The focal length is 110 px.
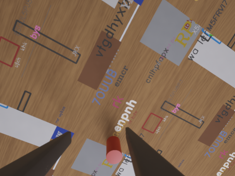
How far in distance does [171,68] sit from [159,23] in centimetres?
5.5

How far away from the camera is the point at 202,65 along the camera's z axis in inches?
5.74

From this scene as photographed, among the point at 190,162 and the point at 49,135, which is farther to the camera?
the point at 190,162

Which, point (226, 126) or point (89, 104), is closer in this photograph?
point (89, 104)

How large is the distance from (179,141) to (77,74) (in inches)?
6.77

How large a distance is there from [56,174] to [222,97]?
259 millimetres

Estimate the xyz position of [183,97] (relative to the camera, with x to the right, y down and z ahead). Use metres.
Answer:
(0.090, 0.012, 0.152)

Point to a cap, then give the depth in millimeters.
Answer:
[113,150], 128 millimeters

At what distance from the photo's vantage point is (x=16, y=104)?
0.135 meters

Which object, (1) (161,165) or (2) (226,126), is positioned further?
(2) (226,126)

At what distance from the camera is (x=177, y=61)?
14.2 centimetres

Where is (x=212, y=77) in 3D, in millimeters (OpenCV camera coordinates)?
(127, -14, 150)

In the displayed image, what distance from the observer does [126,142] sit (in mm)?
158

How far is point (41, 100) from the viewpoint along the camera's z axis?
0.136m

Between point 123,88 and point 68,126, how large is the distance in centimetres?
8.7

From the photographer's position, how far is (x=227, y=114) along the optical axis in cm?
16.4

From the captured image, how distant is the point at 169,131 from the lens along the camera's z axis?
0.161 meters

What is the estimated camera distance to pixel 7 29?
11.9 cm
